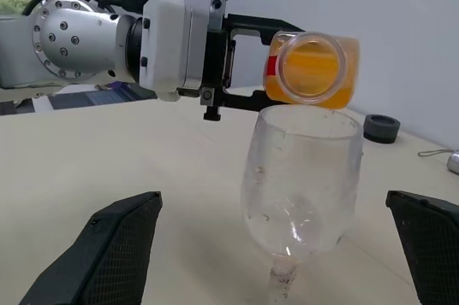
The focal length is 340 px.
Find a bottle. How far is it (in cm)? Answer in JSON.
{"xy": [310, 69], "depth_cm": 19.0}
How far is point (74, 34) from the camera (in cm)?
23.1
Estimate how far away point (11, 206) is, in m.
0.374
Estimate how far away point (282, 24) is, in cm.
22.1
